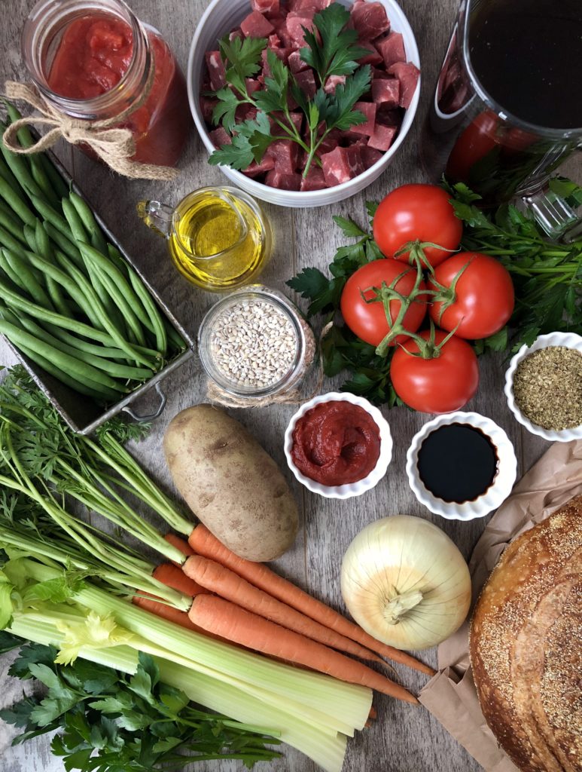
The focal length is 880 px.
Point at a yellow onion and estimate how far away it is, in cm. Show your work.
Pixel: (406, 583)
Edge pixels: (364, 528), (446, 637)
Size in pixels = √((446 − 364)² + (637 − 528)²) = 136 px
Physical size ≈ 8.9 cm
Distance from the camera = focal length × physical size ÷ size in pixels = 880 × 8.9 ÷ 136 = 57.6 cm
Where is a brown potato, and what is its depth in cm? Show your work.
Pixel: (231, 483)
Edge pixels: (179, 414), (282, 552)
Size in pixels = √((282 − 179)² + (552 − 414)²) = 172 px
Physical size ≈ 11.5 cm
Distance from the camera = focal length × physical size ÷ size in pixels = 880 × 11.5 ÷ 172 = 58.8 cm
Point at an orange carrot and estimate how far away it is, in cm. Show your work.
Pixel: (294, 595)
Edge pixels: (190, 535), (433, 674)
Size in pixels = √((433 − 190)² + (674 − 535)²) = 280 px
Physical size ≈ 19.9 cm
Distance from the camera = focal length × physical size ÷ size in pixels = 880 × 19.9 ÷ 280 = 62.5 cm
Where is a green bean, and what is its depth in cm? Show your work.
Pixel: (83, 355)
Edge pixels: (7, 320), (143, 380)
Size in pixels = √((143 − 7)² + (380 − 320)²) = 149 px
Physical size ≈ 9.5 cm
Distance from the camera = focal length × physical size ÷ size in pixels = 880 × 9.5 ÷ 149 = 56.1 cm
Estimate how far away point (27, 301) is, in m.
0.546
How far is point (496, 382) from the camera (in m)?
0.612
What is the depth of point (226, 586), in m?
0.622
